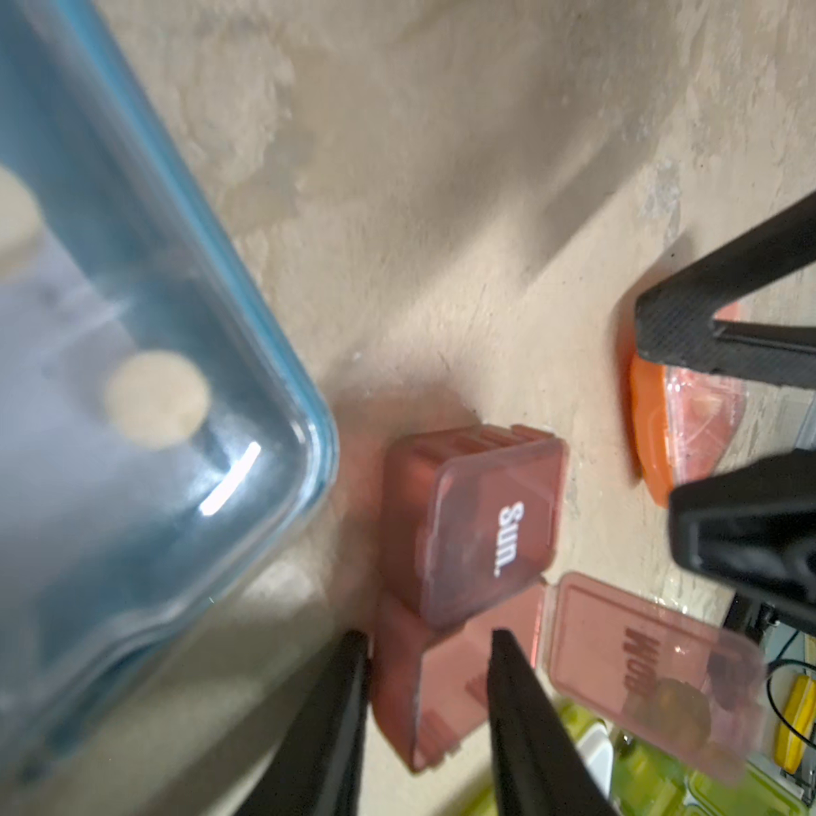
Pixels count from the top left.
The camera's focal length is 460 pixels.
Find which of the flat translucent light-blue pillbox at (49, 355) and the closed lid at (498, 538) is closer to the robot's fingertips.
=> The closer one is the closed lid.
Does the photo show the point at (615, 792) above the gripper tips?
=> No.
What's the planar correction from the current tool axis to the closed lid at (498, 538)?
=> Shift 13 mm to the right and 24 mm up.
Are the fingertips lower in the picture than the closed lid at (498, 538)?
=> Yes.
